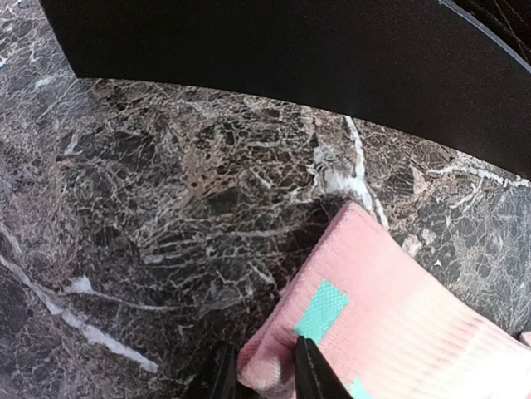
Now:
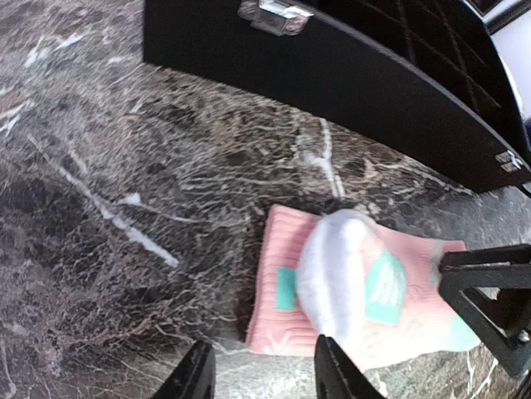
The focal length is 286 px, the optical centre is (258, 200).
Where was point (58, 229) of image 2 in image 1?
[5, 328]
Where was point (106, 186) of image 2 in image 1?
[47, 269]
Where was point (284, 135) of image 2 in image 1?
[296, 150]
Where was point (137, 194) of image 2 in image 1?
[86, 278]
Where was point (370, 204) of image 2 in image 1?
[423, 232]
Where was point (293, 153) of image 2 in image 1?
[312, 177]
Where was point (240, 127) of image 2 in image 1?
[225, 150]
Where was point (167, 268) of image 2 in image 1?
[145, 375]
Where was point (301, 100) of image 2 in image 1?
[314, 95]
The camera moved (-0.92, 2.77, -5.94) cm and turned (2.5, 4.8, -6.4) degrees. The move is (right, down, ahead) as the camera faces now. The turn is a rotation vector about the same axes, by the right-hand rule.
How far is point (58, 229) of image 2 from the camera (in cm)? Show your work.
Match in image 1: (5, 328)
Lens distortion: too large to triangulate
Depth by eye: about 12.3 cm
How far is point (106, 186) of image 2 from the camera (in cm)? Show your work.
Match in image 1: (47, 269)
Lens distortion: too large to triangulate
Depth by eye: about 13.7 cm
